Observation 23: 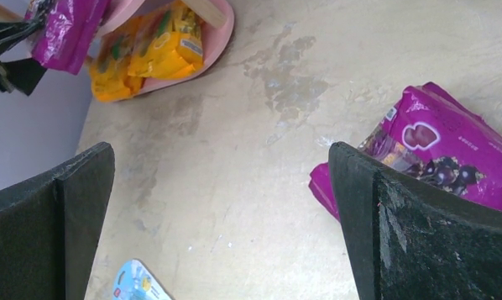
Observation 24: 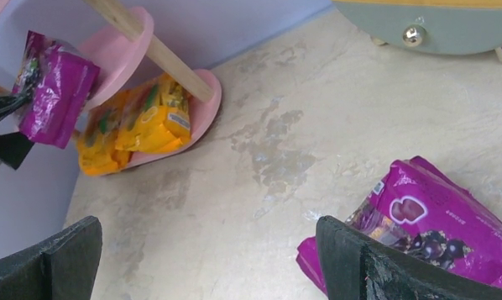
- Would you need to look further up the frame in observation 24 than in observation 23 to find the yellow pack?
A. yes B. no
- B. no
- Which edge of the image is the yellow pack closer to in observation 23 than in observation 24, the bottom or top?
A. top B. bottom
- A. top
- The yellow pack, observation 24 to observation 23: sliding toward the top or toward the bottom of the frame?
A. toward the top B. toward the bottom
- A. toward the top
